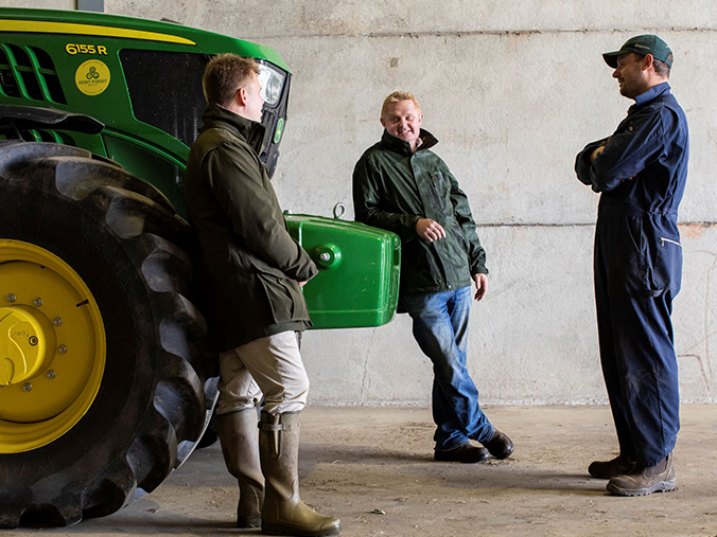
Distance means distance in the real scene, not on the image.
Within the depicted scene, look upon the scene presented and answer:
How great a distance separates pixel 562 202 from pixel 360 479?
2568 millimetres

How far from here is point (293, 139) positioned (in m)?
5.59

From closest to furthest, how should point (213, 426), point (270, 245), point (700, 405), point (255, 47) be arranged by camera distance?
1. point (270, 245)
2. point (255, 47)
3. point (213, 426)
4. point (700, 405)

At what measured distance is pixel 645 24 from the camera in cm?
538

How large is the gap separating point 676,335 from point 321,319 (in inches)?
120

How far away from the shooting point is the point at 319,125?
18.2 ft

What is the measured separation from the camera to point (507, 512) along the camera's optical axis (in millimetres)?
3100

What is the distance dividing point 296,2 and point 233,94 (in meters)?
2.96

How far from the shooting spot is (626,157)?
3.29 m

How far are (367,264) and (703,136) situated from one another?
3.16m

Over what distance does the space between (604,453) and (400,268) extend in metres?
1.41

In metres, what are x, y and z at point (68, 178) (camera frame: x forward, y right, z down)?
(2.82, -0.96, -0.30)

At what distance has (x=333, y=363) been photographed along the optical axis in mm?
5525

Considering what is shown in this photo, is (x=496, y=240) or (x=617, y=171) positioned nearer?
(x=617, y=171)

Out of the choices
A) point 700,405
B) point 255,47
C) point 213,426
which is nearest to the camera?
point 255,47

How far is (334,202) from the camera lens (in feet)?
18.1

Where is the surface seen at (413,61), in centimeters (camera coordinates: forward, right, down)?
(548, 35, -134)

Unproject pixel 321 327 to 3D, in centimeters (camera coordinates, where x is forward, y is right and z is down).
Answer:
(324, -14, 23)

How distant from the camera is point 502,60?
5.44 m

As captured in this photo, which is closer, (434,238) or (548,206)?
(434,238)

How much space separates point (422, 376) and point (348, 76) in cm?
202

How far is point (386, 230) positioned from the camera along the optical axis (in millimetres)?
3786

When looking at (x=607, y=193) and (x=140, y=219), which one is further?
(x=607, y=193)
